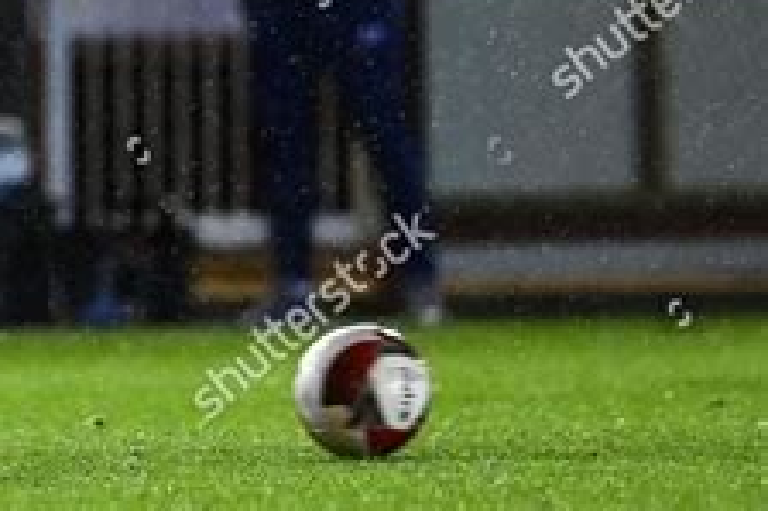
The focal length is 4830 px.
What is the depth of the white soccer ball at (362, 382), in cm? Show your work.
Edges: (292, 390), (433, 390)
True size ≈ 28.9 cm
Size in pixels = 433 - 292 = 141 px
Depth = focal length * true size / size in pixels = 4830 * 28.9 / 141 = 990.0 cm
